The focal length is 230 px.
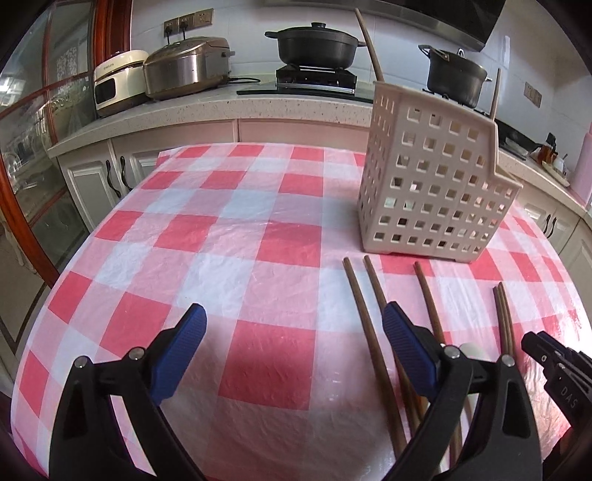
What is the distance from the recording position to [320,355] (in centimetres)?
13.7

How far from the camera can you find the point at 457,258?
197 millimetres

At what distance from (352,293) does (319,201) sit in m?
0.131

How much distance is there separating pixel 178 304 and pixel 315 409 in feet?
0.412

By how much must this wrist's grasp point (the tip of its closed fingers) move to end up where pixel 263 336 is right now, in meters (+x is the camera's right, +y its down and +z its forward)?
(-0.022, 0.028, 0.016)

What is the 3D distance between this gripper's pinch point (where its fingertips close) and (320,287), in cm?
5.3

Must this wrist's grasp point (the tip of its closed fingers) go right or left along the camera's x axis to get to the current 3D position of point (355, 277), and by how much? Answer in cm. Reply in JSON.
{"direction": "right", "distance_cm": 5.0}

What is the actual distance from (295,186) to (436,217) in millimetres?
183

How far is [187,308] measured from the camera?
0.157m

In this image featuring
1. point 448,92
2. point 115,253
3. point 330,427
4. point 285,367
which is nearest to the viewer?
point 330,427

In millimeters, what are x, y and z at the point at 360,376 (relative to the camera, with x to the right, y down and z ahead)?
(42, 86, 126)

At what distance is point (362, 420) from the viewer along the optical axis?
103mm

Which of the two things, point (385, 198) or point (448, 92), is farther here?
point (448, 92)

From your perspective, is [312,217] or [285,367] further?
[312,217]

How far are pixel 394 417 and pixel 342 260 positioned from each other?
0.138 metres

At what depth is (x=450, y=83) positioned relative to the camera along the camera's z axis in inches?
17.01

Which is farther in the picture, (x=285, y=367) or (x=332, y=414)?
(x=285, y=367)

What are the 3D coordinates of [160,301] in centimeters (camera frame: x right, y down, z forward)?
(-10.9, 4.7, 15.9)

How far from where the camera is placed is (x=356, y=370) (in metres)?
0.129

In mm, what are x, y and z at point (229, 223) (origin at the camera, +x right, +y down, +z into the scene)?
(-69, -21, 234)

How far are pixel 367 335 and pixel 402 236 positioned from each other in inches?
3.68

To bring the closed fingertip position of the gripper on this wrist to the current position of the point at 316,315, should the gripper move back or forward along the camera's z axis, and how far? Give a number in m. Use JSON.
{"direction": "forward", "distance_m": 0.030}

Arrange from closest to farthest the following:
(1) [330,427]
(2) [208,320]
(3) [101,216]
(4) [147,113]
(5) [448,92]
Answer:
(1) [330,427]
(2) [208,320]
(4) [147,113]
(5) [448,92]
(3) [101,216]

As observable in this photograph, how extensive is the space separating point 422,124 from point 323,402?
18.8 cm

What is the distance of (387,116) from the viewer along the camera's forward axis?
139 mm

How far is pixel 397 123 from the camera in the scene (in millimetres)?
124

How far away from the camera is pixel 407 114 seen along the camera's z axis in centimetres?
11.7
